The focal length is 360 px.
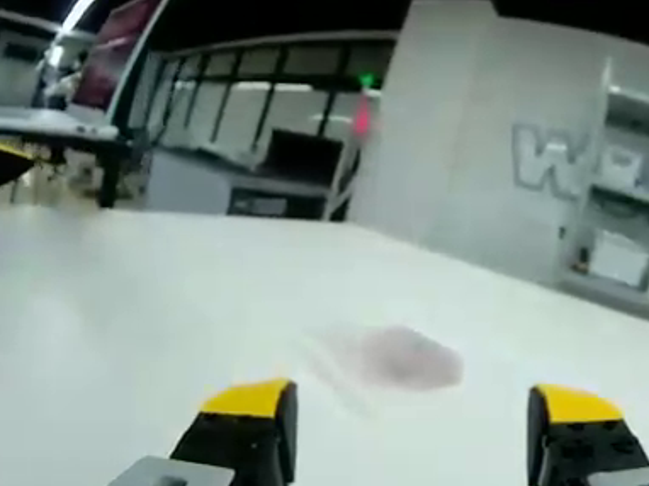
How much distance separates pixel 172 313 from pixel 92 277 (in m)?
0.10

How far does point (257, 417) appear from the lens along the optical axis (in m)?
0.09

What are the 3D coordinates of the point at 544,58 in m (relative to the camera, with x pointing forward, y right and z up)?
(2.177, 1.667, 1.467)

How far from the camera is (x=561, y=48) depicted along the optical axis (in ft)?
6.87

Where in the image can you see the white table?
(94,327)

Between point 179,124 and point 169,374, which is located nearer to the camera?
point 169,374

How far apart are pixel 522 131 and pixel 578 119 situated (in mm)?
462

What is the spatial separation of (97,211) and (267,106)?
4.18 metres

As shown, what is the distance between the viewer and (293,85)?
13.530 feet

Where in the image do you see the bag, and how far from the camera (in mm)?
(389, 357), 295 mm

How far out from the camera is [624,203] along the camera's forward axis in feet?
6.16

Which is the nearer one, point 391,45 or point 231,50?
point 391,45

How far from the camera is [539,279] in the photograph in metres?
2.27

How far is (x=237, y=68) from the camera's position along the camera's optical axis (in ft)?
15.24

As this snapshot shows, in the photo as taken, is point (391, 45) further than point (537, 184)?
Yes

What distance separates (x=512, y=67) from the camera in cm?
232.8

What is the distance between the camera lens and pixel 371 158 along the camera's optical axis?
2827mm

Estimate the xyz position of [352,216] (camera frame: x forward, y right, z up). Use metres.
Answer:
(2.915, 0.227, 0.212)

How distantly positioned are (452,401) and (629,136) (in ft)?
8.79
